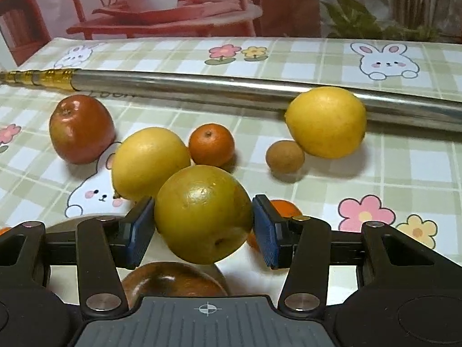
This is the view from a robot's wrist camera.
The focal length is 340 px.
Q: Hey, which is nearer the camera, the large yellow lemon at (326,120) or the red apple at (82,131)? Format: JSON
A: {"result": "large yellow lemon"}
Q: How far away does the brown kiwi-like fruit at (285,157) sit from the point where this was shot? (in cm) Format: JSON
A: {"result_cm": 24}
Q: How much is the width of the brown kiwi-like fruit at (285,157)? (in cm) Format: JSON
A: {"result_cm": 3}
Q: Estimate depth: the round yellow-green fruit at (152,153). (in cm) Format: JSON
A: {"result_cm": 23}
